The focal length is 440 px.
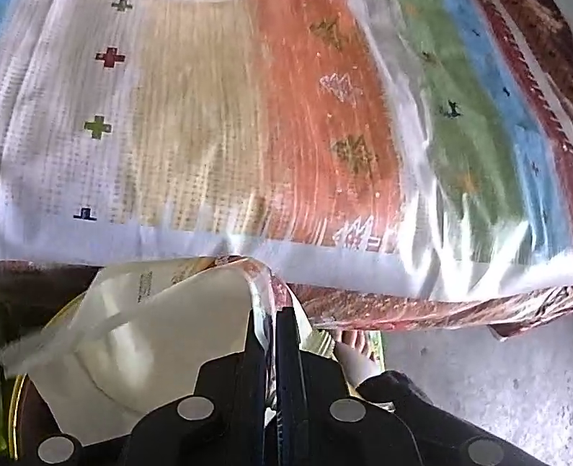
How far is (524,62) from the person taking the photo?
600mm

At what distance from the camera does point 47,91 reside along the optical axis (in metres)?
0.24

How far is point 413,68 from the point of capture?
17.13 inches

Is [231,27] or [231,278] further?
[231,27]

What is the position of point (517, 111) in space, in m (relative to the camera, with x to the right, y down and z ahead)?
(0.300, -0.154, 0.504)

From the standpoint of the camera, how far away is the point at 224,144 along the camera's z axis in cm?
28.2

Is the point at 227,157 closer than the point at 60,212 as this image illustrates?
No

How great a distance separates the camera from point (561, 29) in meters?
0.77

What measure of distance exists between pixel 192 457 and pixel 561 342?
165.5 cm

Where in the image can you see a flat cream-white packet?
[149, 340]

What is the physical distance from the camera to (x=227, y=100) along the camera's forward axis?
11.66 inches

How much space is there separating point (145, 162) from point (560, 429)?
1.58 meters

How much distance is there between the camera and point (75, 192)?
0.24 metres

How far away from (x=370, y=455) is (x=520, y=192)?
455 millimetres

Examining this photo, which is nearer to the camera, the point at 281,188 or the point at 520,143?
the point at 281,188

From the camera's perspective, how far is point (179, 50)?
295 mm

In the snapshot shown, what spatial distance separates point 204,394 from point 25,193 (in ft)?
0.65

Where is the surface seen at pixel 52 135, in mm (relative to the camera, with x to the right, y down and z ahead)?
(-137, -56, 229)
